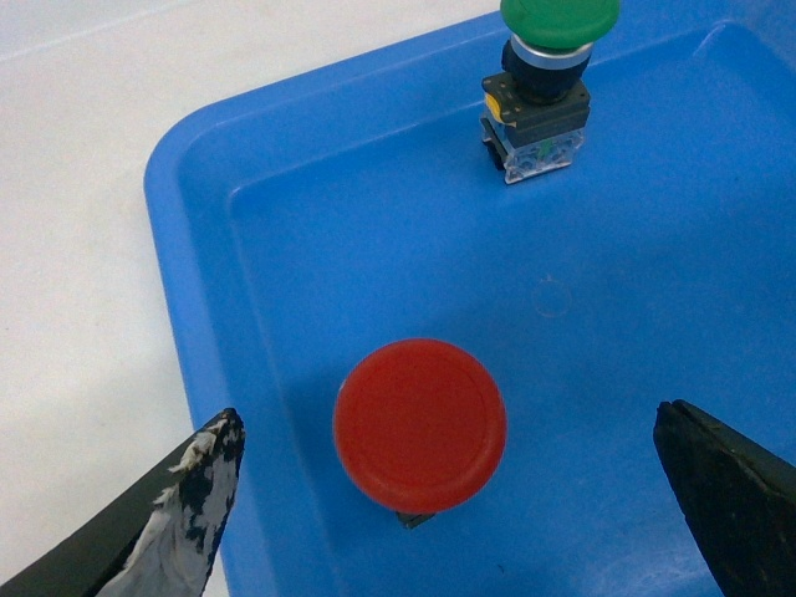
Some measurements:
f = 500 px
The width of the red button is four centimetres.
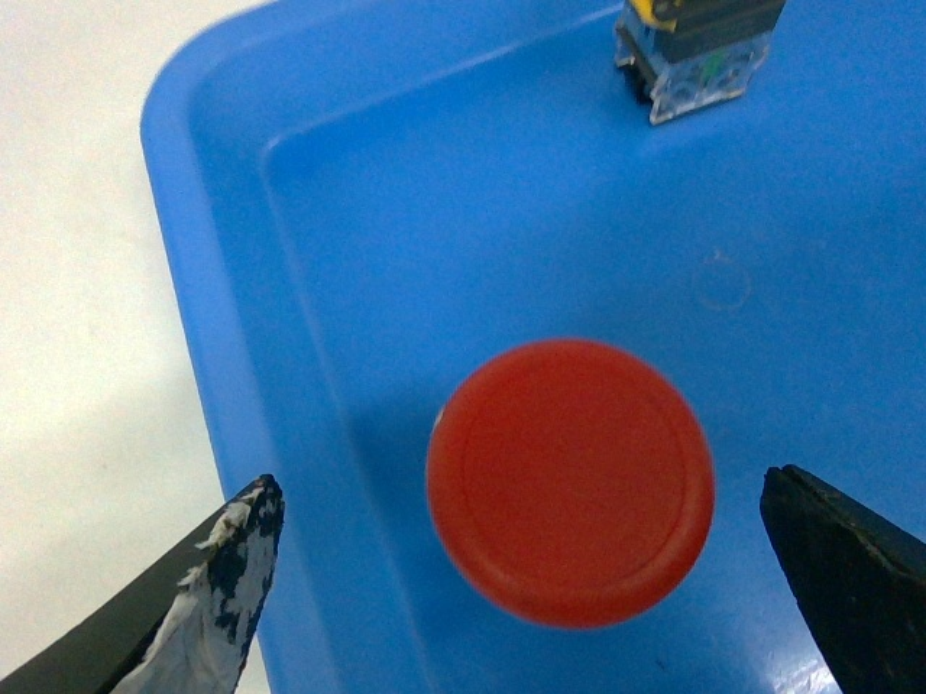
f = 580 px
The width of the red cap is four centimetres.
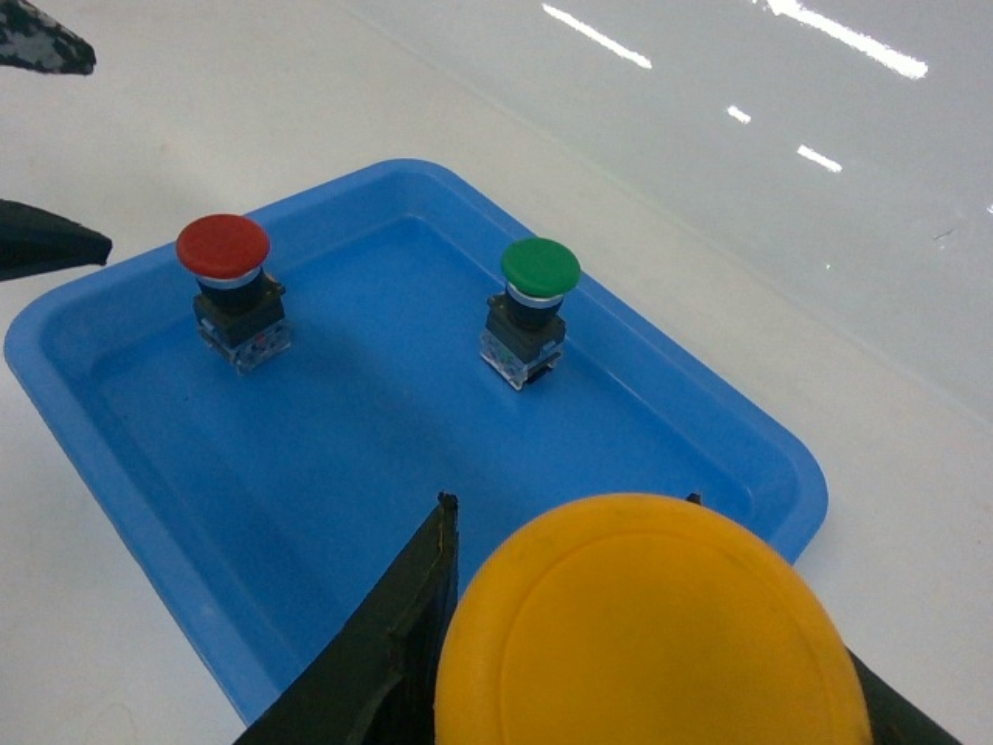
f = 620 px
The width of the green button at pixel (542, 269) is four centimetres.
